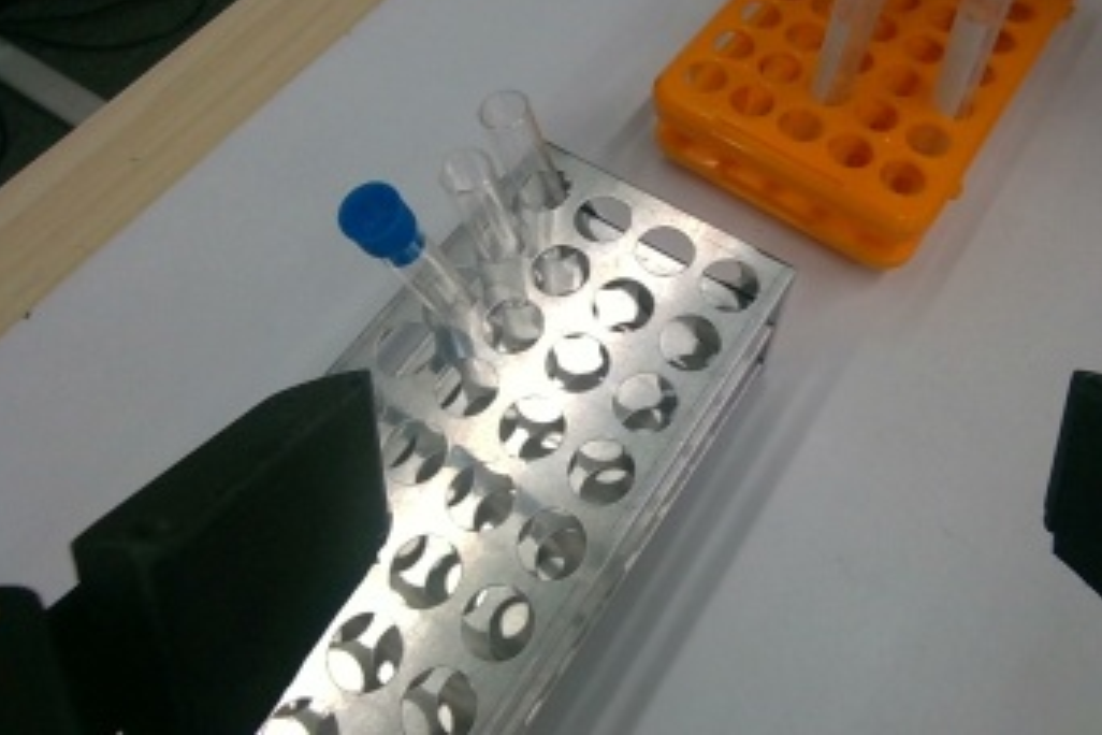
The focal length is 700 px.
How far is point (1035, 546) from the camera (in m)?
0.254
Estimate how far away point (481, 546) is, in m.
0.183
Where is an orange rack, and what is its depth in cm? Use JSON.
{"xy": [852, 166], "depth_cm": 28.3}
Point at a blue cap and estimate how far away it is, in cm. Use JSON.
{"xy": [378, 224], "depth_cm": 16.8}
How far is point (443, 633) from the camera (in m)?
0.174
